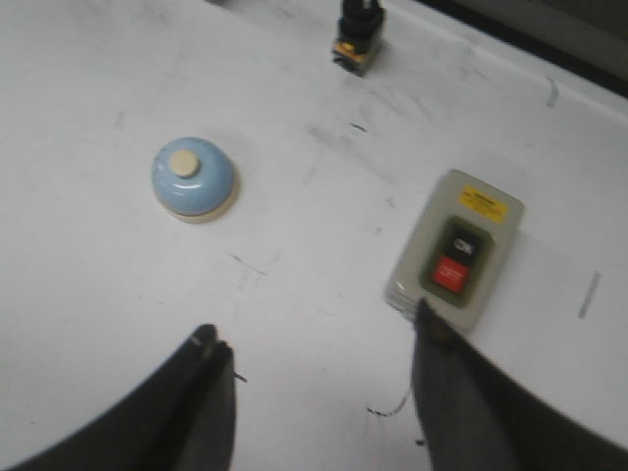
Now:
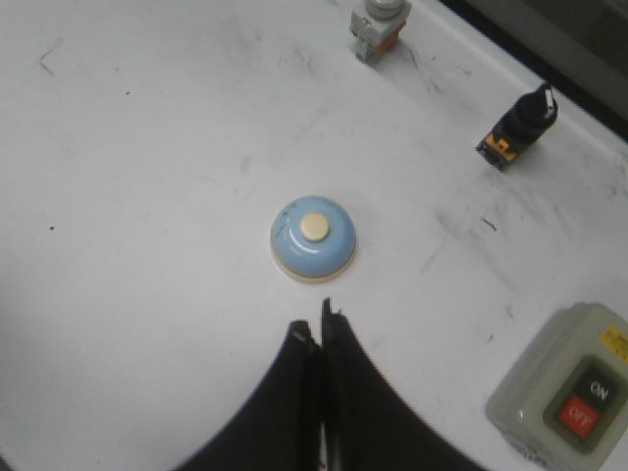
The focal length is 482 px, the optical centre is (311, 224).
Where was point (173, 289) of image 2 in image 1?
[70, 258]
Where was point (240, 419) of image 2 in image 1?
on the gripper
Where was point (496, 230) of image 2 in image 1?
[365, 131]
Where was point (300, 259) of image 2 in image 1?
[182, 198]
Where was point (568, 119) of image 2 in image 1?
[410, 15]
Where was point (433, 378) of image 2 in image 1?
[332, 277]
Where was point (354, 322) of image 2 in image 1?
[250, 247]
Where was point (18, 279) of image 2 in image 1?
out of view
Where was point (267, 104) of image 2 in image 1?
[125, 63]
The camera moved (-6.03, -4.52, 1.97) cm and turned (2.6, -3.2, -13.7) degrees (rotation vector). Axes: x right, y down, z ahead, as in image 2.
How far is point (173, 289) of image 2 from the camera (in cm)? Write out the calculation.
In image 1: (70, 258)
Lens distortion: small
With the camera's turn undone = (70, 258) rotated by (-2.6, 3.2, 13.7) degrees = (99, 225)
Disparity in x = 99 - 173 = -74 px
Pixels from centre = 99 - 311 = -212 px
Depth = (focal length * move right - pixels from centre * move ahead) / disparity = (482 * (-6.03) - (-212) * 1.97) / (-74) = (-2906.46 - (-417.64)) / (-74) = -2488.82 / (-74) = 33.6 cm
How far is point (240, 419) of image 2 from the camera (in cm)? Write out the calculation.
In image 1: it moves with the camera, so can't triangulate
Depth ≈ 7.4 cm
